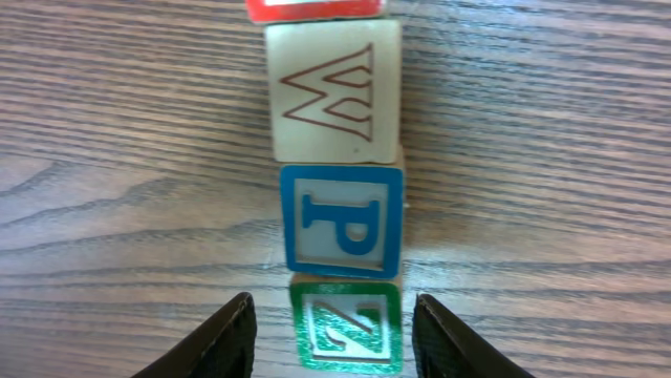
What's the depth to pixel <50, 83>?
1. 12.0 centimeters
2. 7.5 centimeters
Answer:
1
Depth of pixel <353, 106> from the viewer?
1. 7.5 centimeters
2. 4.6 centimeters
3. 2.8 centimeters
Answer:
1
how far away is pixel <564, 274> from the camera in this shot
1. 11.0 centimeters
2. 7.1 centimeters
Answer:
1
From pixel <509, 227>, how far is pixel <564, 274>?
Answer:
2.5 centimeters
